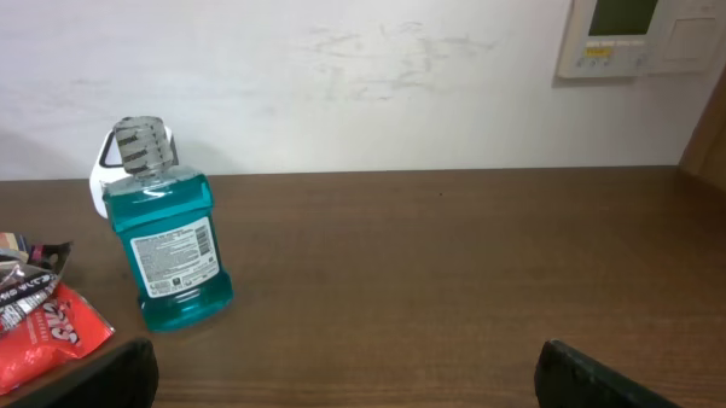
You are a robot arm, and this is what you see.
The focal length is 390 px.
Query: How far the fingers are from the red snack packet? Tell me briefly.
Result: Around 30.5 cm, I'd say.
